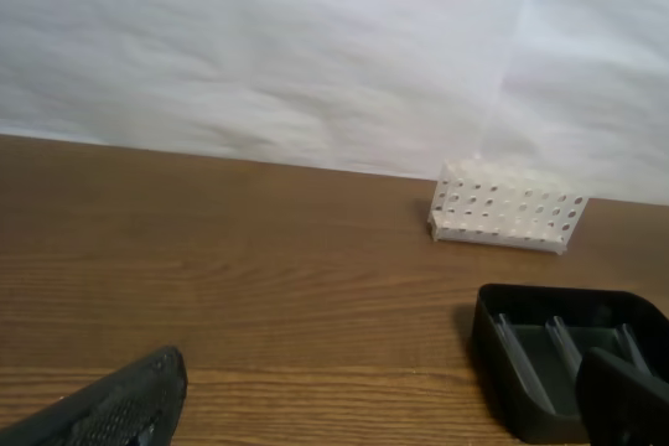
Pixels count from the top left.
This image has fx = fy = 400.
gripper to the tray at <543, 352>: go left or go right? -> Right.
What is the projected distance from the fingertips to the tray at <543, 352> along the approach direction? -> About 20.5 centimetres.
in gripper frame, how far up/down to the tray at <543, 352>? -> Down: 18.9 centimetres.
